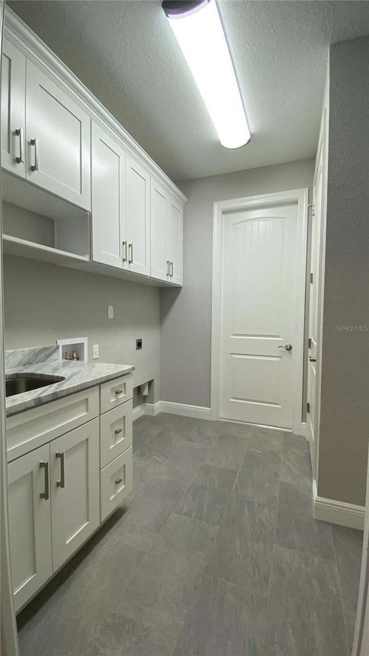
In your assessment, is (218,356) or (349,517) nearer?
(349,517)

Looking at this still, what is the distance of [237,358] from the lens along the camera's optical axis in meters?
2.93

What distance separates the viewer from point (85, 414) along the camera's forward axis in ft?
4.14

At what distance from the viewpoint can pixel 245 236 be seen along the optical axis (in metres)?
2.85

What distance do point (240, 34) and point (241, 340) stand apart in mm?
2250

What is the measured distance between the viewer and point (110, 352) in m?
2.38

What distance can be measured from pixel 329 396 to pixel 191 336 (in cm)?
170

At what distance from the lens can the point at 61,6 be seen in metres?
1.31

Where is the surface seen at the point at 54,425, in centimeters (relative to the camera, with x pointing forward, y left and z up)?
(110, 52, -39)

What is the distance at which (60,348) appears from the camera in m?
1.84

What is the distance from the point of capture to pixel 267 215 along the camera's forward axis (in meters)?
2.75

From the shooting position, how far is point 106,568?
1236 mm

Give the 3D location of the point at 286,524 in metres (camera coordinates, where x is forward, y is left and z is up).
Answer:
(1.52, -0.57, -1.09)

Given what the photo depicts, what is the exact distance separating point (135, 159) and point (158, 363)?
6.66 feet

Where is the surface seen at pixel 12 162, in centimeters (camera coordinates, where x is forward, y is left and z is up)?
(116, 73, 70)

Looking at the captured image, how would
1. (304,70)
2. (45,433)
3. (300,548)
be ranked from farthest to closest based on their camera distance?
(304,70) → (300,548) → (45,433)

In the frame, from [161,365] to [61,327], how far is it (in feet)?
5.00

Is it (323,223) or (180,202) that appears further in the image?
(180,202)

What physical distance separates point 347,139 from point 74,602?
2.53 metres

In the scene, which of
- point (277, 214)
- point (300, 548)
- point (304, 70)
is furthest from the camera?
point (277, 214)

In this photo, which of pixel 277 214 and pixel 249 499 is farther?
pixel 277 214

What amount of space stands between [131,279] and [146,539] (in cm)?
189

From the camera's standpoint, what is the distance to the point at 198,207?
298cm
